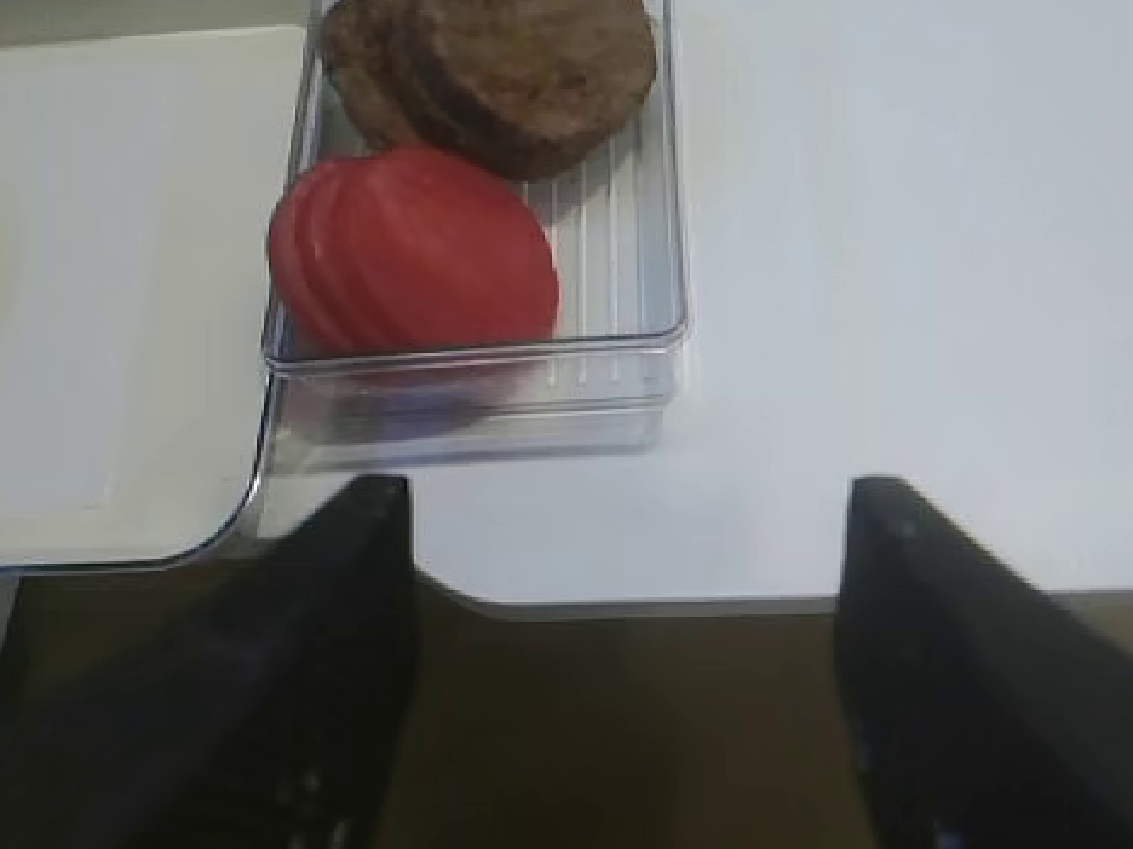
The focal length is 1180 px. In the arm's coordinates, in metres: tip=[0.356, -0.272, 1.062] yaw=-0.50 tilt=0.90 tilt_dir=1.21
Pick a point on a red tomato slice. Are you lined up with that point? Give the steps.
Red tomato slice: at (449, 267)
Spot straight below the gripper: (763, 830)
Gap right in the picture ~ -0.089 m
Gap up in the picture ~ 0.161 m
Picture right, in the arm's axes = (cos(yaw), sin(yaw)) = (cos(-0.50), sin(-0.50)) = (0.878, -0.479)
Picture up, in the arm's axes = (-sin(yaw), cos(yaw)) = (0.479, 0.878)
Move = gap right * picture right + gap up * picture up = -0.089 * (0.878, -0.479) + 0.161 * (0.479, 0.878) = (-0.001, 0.184) m
New position = tip + move = (0.356, -0.272) + (-0.001, 0.184) = (0.355, -0.088) m
Length of the move = sqrt((-0.001)**2 + 0.184**2) = 0.184 m
Lined up (within 0.02 m)? 0.184 >= 0.02, so no
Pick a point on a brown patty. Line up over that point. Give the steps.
Brown patty: at (359, 25)
Spot straight below the gripper: (763, 830)
Gap right in the picture ~ -0.130 m
Gap up in the picture ~ 0.265 m
Picture right, in the arm's axes = (cos(yaw), sin(yaw)) = (cos(-0.50), sin(-0.50)) = (0.878, -0.479)
Picture up, in the arm's axes = (-sin(yaw), cos(yaw)) = (0.479, 0.878)
Move = gap right * picture right + gap up * picture up = -0.130 * (0.878, -0.479) + 0.265 * (0.479, 0.878) = (0.013, 0.295) m
New position = tip + move = (0.356, -0.272) + (0.013, 0.295) = (0.369, 0.023) m
Length of the move = sqrt(0.013**2 + 0.295**2) = 0.295 m
Lined up before moving (within 0.02 m)? 0.295 >= 0.02, so no
